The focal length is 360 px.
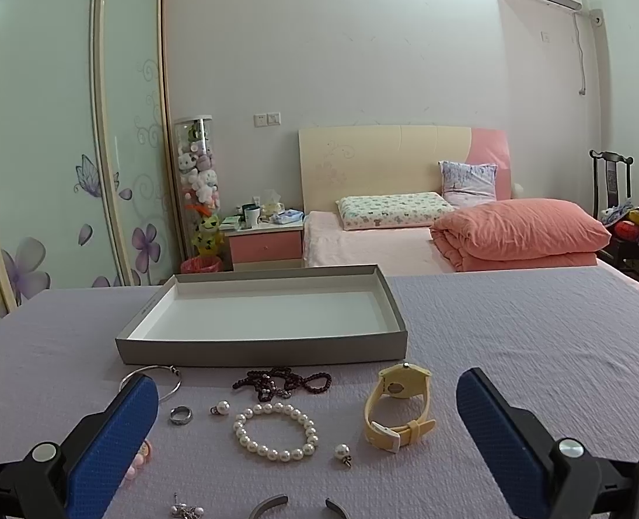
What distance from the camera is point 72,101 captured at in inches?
44.28

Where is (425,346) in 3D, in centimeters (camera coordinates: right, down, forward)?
(11.6, 9.5, 37.5)

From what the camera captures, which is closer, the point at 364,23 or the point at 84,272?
the point at 84,272

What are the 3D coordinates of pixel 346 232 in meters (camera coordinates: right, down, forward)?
(0.139, -0.138, 1.865)

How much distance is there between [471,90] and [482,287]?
7.120ft

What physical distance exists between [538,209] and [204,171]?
5.937 feet

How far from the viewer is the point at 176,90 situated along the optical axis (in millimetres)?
2065

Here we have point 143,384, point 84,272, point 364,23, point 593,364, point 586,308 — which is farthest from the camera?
point 364,23

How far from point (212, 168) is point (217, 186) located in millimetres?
119

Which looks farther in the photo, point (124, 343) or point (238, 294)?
point (238, 294)

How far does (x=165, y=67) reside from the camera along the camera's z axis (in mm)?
2009

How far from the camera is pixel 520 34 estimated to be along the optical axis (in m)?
1.98

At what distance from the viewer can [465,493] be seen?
19.3cm

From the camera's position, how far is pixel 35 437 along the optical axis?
0.23 m

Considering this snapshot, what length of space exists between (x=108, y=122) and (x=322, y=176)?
130.3 centimetres

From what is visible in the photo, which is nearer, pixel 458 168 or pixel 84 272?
pixel 84 272

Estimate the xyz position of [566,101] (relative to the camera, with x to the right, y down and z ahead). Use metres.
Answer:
(1.936, -1.245, 2.127)

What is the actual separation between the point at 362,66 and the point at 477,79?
2.688 feet

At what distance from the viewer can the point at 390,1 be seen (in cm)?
193.3

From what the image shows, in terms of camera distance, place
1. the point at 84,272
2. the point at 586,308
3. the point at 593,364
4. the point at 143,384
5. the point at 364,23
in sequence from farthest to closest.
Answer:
the point at 364,23 → the point at 84,272 → the point at 586,308 → the point at 593,364 → the point at 143,384

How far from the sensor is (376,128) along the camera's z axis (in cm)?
215.6

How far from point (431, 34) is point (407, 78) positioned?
39.5 centimetres

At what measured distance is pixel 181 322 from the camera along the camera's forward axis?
1.483ft
